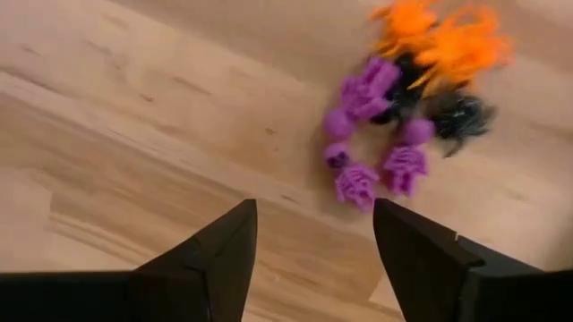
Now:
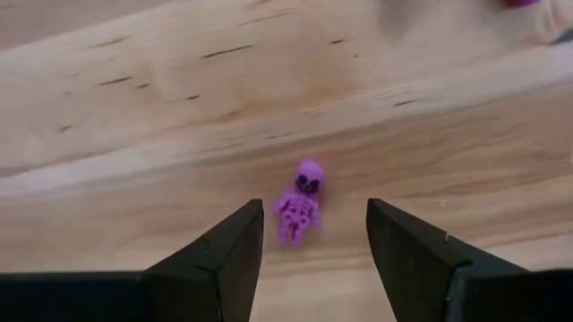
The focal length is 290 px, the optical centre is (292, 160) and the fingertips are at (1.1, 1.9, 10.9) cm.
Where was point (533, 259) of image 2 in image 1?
out of view
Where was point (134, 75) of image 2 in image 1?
[114, 54]
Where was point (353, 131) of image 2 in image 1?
[245, 195]
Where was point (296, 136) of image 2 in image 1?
[205, 173]
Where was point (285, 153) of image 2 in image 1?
[188, 179]
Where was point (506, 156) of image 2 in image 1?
[335, 274]
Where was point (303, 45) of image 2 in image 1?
[248, 118]
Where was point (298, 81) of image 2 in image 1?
[231, 139]
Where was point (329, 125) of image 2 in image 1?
[231, 181]
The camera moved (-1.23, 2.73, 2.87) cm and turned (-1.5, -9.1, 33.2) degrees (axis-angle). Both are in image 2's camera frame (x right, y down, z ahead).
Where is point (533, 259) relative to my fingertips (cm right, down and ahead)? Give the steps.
Same point in image 1: out of view, so can't triangulate
Depth by eye: about 12.1 cm
Right of the camera: about 10.2 cm
Down from the camera: about 4.2 cm
Offset = (right, down, depth) - fingertips = (10.2, 4.2, 12.1) - (1.1, 1.9, 10.9) = (9.1, 2.3, 1.2) cm
Between the fingers? no
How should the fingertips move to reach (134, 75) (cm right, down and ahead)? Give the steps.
Same point in image 1: (114, 54)
Lens distortion: small
With the camera's turn undone = (114, 54) rotated by (1.5, 9.1, -33.2) degrees = (142, 149)
Parallax in y = 149 - 75 = 74 px
Pixels from centre = 149 - 160 = -11 px
Depth = (focal length * move down - pixels from centre * move ahead) / parallax = (290 * 2.73 - (-11) * 2.87) / 74 = (791.7 - (-31.57)) / 74 = 823.27 / 74 = 11.1 cm
Right of the camera = (x - centre x) * depth / focal length = (134 - 292) * 11.1 / 290 = -6.0 cm
Down from the camera = (y - centre y) * depth / focal length = (75 - 160) * 11.1 / 290 = -3.3 cm
Offset = (right, down, depth) - fingertips = (-6.0, -3.3, 11.1) - (1.1, 1.9, 10.9) = (-7.1, -5.2, 0.2) cm
Between the fingers? no
